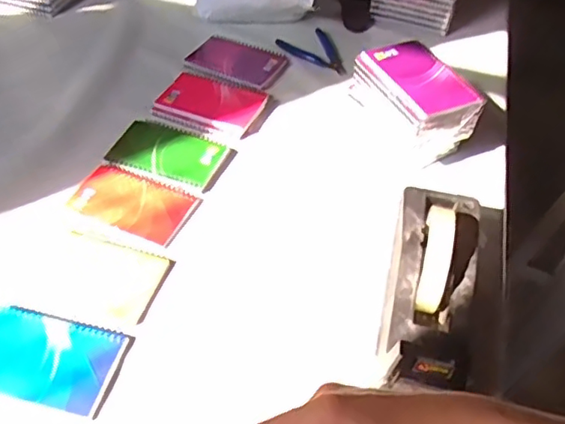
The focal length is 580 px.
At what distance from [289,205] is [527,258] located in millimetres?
970

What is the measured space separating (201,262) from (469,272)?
26.3 centimetres

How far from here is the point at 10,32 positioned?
89.6 cm

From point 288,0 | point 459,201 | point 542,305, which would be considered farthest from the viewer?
point 542,305

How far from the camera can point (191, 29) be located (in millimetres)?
914

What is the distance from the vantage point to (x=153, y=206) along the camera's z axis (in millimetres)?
643

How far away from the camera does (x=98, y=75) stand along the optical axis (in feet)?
2.693

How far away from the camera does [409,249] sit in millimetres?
519

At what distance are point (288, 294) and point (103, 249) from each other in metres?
0.198

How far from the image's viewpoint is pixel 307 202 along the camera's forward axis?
640mm

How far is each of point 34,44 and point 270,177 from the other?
1.635ft

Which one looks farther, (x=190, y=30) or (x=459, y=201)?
(x=190, y=30)

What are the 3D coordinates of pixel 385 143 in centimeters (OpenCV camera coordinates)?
(11.6, -7.7, 65.3)

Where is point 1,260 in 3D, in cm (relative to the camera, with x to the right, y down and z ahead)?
(-27.9, 4.8, 57.6)

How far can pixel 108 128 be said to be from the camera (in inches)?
28.62

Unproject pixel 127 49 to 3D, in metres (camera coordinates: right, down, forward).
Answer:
(-0.234, -0.245, 0.871)

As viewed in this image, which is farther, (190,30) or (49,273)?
(190,30)

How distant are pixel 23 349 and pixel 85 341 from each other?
5.3 centimetres

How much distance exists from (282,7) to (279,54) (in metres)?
0.071

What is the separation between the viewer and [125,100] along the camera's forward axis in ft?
2.527

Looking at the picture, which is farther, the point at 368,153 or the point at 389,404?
the point at 368,153

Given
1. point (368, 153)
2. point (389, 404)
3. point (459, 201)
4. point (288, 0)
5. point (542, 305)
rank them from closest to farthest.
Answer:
point (389, 404)
point (459, 201)
point (368, 153)
point (288, 0)
point (542, 305)

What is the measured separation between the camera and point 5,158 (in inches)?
26.62
